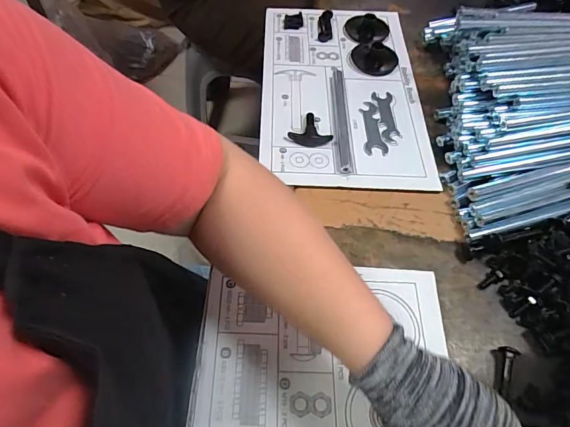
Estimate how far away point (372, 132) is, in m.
0.524
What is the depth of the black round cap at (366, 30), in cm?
63.8
